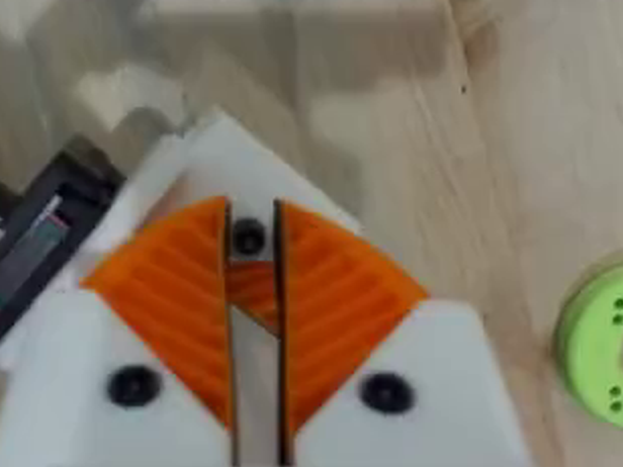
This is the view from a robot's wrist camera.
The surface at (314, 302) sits 0.166 meters from the camera.
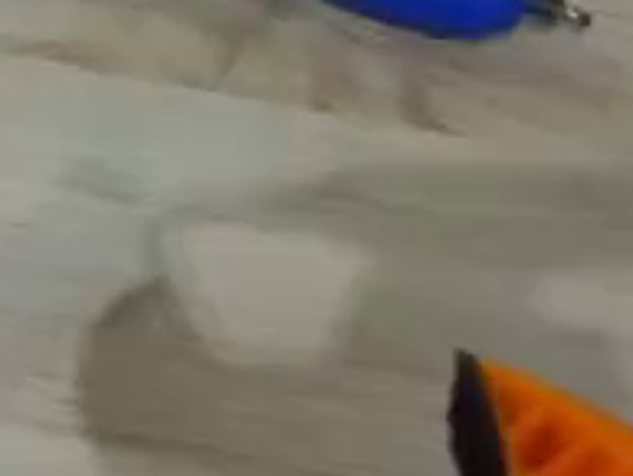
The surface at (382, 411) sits 0.452 meters from the camera.
